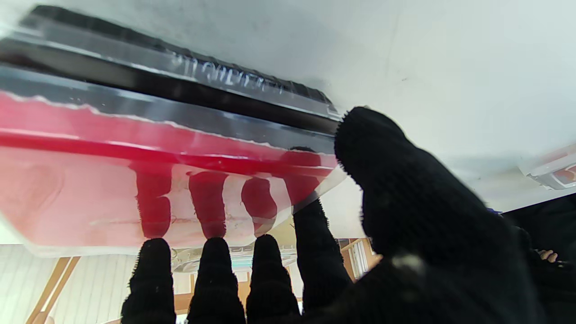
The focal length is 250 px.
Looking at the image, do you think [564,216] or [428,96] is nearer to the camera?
[428,96]

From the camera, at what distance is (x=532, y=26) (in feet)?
0.404

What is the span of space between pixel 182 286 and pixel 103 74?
431 millimetres

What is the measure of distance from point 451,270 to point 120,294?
479 millimetres

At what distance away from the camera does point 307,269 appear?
0.117 m

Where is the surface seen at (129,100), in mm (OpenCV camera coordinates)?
(-53, -23, 87)

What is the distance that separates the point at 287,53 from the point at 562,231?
4.454 feet

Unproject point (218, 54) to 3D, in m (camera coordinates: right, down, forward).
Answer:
(-0.028, -0.052, 0.114)

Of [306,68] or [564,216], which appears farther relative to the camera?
[564,216]

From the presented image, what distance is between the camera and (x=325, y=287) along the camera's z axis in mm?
105

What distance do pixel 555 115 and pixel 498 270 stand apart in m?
0.260

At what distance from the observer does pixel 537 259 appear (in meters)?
0.219

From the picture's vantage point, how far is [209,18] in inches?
3.88

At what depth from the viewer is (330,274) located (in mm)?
110

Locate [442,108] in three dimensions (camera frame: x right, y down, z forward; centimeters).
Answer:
(11.8, -4.1, 17.7)

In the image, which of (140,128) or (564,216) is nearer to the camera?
(140,128)

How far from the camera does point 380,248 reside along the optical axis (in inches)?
2.53

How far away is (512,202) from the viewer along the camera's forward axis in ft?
1.690

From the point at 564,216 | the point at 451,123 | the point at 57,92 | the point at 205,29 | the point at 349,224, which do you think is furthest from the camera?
the point at 564,216

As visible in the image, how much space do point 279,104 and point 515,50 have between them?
0.140 m

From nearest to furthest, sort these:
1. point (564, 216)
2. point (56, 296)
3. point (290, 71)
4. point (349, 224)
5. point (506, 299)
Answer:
point (506, 299), point (290, 71), point (56, 296), point (349, 224), point (564, 216)

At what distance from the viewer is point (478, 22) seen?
0.385 feet

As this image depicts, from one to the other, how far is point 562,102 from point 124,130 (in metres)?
0.303
